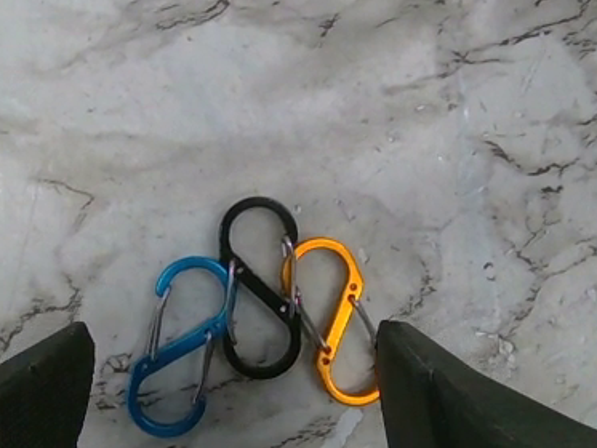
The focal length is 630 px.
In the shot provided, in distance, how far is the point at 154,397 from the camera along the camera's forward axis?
175 mm

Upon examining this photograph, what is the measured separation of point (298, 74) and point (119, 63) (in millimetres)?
50

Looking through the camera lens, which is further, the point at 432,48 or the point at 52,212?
the point at 432,48

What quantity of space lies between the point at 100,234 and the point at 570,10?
157mm

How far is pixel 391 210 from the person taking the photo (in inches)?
7.42

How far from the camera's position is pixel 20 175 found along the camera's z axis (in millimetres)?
168

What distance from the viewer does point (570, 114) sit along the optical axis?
20.0 centimetres

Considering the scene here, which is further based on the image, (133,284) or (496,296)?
(496,296)

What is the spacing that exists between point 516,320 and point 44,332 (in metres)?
0.140

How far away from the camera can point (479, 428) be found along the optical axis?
0.274ft

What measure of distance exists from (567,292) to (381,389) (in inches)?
3.44

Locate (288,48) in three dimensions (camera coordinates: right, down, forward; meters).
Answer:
(-0.003, -0.050, 0.183)

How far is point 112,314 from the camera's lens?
0.566 ft

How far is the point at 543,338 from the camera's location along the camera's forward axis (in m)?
0.198

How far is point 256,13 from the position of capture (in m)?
0.181

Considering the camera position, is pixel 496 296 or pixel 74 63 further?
pixel 496 296

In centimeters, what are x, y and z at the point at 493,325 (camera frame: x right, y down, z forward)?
(6.0, 3.1, 19.5)
